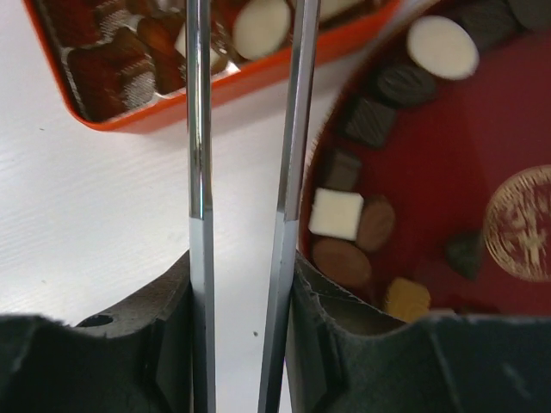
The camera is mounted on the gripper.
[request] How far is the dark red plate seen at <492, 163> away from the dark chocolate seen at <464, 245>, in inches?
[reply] I'd say 2.1 in.
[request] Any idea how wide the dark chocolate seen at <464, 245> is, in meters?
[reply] Probably around 0.021 m.
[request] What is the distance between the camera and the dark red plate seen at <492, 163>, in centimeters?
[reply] It's about 22.4 cm away.
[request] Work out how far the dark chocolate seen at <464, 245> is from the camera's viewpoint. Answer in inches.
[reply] 8.9 in, roughly.
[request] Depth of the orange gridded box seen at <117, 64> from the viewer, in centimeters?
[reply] The camera is 23.5 cm from the orange gridded box seen at <117, 64>.
